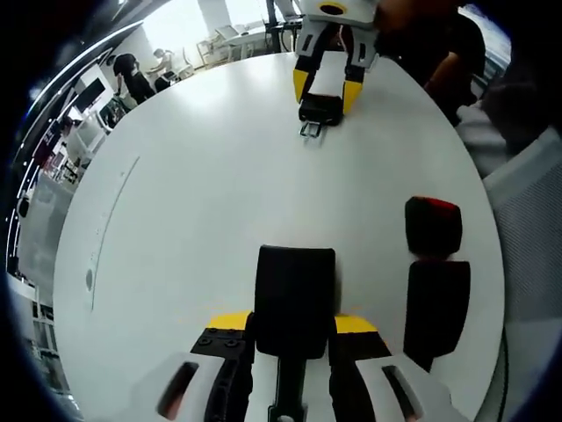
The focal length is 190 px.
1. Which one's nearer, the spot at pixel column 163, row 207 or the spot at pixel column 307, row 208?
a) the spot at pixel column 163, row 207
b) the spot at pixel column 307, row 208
b
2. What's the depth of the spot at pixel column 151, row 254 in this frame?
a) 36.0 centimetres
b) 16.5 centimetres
b
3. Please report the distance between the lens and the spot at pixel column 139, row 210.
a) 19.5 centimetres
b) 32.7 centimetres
a
